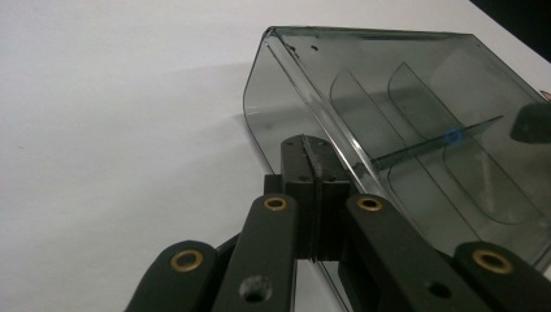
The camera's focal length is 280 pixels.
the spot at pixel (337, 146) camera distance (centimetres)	9.3
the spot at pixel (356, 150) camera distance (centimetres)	8.9
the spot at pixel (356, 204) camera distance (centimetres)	6.9
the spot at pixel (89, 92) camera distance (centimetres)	12.6
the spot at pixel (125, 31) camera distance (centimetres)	15.5
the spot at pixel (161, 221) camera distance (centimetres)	10.7
